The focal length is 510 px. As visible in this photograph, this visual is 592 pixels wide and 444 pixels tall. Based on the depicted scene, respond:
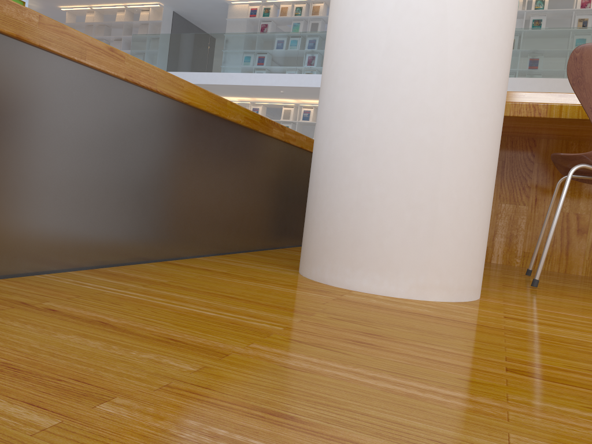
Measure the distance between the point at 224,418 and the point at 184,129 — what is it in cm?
90

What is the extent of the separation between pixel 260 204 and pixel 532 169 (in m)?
1.27

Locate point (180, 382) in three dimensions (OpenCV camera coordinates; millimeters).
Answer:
(-101, 140, 447)

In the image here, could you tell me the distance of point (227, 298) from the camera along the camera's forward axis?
827mm

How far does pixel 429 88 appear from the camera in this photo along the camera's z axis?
1010 millimetres

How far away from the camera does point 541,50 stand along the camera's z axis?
7.55 metres

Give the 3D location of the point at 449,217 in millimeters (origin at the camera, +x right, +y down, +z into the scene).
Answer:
(309, -10, 1032)

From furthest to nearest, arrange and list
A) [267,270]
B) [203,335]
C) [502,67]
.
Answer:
[267,270] → [502,67] → [203,335]

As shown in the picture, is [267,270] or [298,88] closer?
[267,270]

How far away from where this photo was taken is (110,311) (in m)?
0.66

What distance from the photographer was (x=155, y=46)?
10.1m

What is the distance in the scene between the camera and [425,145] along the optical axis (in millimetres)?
1015

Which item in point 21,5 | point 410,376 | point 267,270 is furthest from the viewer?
point 267,270

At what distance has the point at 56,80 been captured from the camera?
84 cm

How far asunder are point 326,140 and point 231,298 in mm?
458

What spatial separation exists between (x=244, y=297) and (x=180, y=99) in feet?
1.71

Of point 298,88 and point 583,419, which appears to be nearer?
point 583,419

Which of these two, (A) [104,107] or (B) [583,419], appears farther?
(A) [104,107]

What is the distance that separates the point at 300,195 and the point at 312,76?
725 cm

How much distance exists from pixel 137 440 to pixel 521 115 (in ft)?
5.83

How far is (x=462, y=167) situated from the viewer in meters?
1.03

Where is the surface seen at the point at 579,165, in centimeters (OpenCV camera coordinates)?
(81, -16, 146)

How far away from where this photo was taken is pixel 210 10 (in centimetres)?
1133
